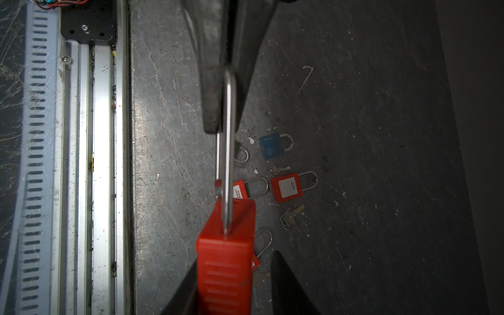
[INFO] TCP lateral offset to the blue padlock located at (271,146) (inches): right 2.2
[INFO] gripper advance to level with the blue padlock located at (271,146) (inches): 8.7
